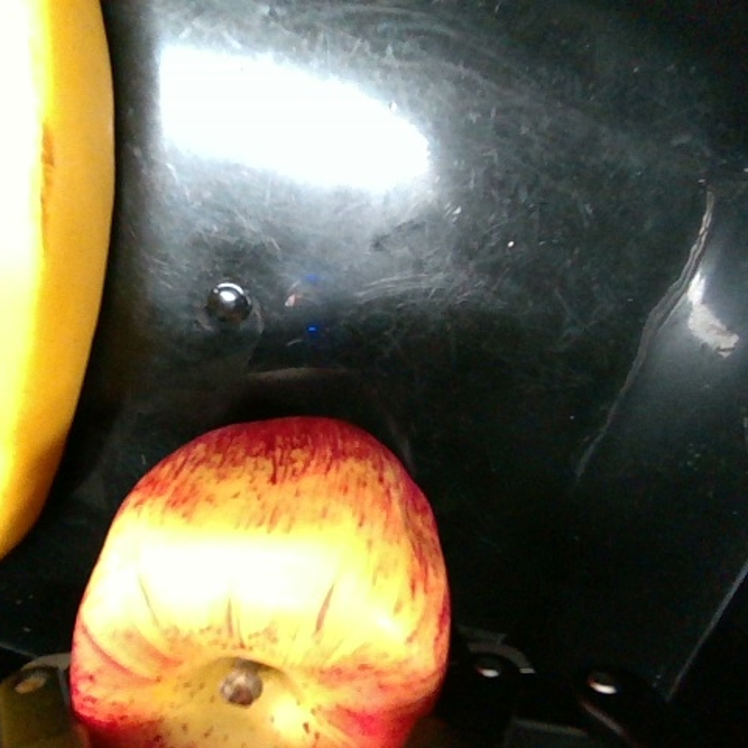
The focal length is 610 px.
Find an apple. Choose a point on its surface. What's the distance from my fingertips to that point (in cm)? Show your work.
Where the fingertips would meet: at (294, 609), depth: about 16.4 cm
Apple: at (262, 608), depth: about 8.7 cm
Ahead = object depth - fingertip depth = 8.7 - 16.4 = -7.7 cm
Right of the fingertips: about 0.0 cm
Down from the fingertips: about -2.9 cm
Distance = sqrt(ahead^2 + right^2 + down^2) = sqrt((-7.7)^2 + 0.0^2 + (-2.9)^2) = 8.2 cm
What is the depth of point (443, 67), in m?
0.13
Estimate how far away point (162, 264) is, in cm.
14.1
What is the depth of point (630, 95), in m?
0.13
